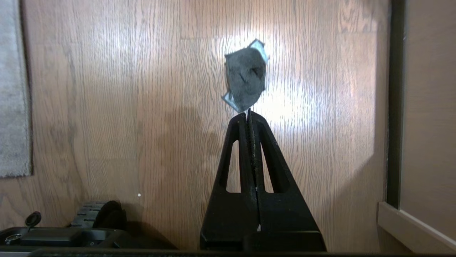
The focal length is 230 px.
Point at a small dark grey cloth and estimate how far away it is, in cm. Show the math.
Pixel: (246, 64)
Endpoints: (227, 78), (264, 80)
Apparent span = sqrt((264 - 227)**2 + (80 - 78)**2) = 37 px
Real span ~ 8.9 cm
Depth = focal length * real span / apparent span = 230 * 8.9 / 37 = 55.3 cm
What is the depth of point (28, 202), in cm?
60.4
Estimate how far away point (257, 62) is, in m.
0.512
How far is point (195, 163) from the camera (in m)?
0.584
